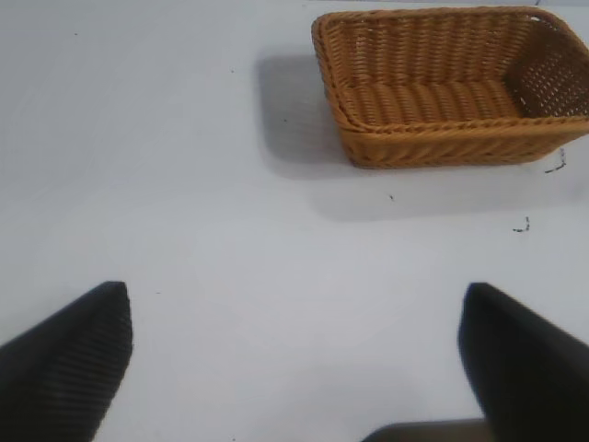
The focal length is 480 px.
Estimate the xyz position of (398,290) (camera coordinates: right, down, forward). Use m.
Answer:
(0.076, 0.063, 0.366)

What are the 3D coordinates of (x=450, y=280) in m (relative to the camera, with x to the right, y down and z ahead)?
(0.118, 0.056, 0.374)

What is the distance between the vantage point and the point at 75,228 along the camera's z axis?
37.8cm

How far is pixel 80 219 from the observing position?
1.258ft

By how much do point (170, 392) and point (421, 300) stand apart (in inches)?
7.51

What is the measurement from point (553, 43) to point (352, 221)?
26.8 centimetres

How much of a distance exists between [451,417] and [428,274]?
10.4cm

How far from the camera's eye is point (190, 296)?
35.1cm

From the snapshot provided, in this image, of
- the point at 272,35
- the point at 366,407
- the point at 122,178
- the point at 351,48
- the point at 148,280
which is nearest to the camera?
the point at 366,407

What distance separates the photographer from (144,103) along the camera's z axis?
0.466m

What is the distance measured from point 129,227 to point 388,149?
0.219m

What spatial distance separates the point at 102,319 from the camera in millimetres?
106

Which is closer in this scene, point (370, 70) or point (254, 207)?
point (254, 207)

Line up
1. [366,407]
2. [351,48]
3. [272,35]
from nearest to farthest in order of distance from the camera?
[366,407] → [351,48] → [272,35]

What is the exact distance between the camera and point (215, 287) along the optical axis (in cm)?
35.6

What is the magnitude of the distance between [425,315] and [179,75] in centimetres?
33.7

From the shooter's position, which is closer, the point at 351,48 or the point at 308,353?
the point at 308,353

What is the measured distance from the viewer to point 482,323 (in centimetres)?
11.2

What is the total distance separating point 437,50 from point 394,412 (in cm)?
34.8

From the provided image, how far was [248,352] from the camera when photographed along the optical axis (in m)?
0.330

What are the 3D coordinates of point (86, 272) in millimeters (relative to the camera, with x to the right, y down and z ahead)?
(-159, 47, 357)

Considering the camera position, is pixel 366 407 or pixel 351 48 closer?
pixel 366 407

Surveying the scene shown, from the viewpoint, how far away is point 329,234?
1.283ft
